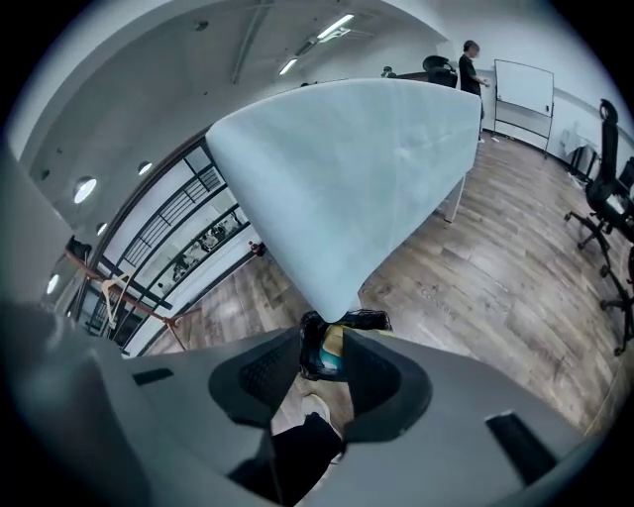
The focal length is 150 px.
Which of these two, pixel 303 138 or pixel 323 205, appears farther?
pixel 323 205

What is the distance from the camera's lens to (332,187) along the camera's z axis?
139 mm

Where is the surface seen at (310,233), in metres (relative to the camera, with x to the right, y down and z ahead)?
(-0.008, -0.022, 0.151)

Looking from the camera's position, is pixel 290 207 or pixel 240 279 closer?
pixel 290 207

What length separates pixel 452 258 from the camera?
0.65 meters

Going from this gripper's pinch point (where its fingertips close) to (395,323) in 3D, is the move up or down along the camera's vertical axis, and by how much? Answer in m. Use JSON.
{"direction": "down", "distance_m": 0.246}

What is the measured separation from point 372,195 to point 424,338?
646mm

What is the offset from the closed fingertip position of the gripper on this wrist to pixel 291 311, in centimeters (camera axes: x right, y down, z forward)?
(-14.7, 27.0, 70.9)

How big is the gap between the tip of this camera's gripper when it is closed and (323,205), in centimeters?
10.9

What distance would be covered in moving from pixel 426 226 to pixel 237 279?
1.45m

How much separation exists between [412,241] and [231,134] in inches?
37.32

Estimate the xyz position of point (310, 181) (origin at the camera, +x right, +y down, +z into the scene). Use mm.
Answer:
(-7, -64, 123)

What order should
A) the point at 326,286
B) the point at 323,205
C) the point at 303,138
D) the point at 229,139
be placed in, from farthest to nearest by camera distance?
the point at 326,286 > the point at 323,205 > the point at 303,138 > the point at 229,139

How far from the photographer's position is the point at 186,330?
0.95m

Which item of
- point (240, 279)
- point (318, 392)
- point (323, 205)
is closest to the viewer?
point (323, 205)

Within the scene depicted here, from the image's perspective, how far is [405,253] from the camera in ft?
2.51

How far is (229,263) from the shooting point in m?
1.20

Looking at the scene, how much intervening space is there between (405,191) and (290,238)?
204 mm

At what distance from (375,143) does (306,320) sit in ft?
1.59

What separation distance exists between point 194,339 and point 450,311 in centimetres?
165.0

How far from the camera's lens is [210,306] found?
3.403 ft

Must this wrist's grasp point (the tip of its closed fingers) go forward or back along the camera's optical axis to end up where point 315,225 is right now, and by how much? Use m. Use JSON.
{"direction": "forward", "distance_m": 0.043}

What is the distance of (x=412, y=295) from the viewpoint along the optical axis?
24.50 inches

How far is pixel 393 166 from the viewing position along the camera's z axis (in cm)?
17.1

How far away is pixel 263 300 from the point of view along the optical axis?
926mm

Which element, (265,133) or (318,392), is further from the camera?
(318,392)

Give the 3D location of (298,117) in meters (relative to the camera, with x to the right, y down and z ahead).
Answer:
(-0.015, -0.103, 0.088)
